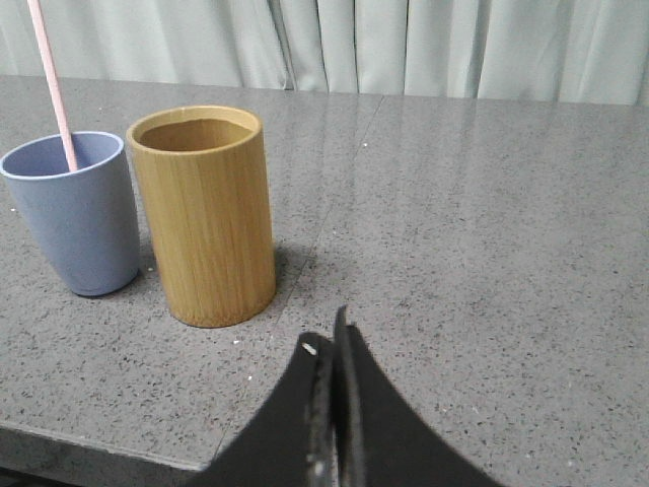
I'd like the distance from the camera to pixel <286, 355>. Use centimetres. approx. 32.2 centimetres
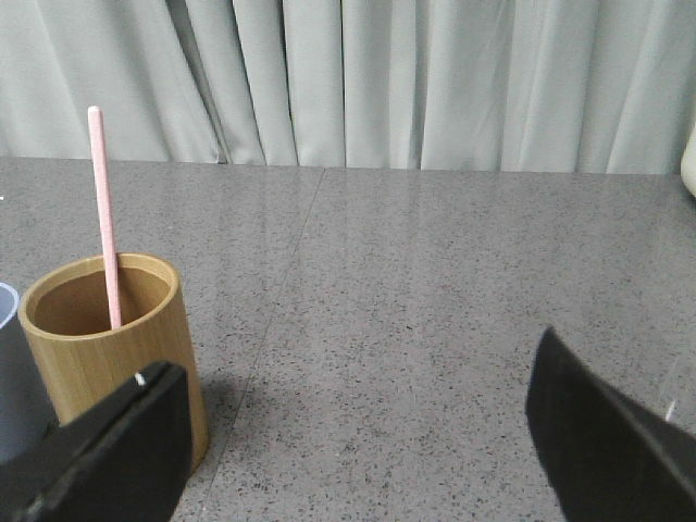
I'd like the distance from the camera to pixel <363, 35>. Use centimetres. approx. 68.7 centimetres
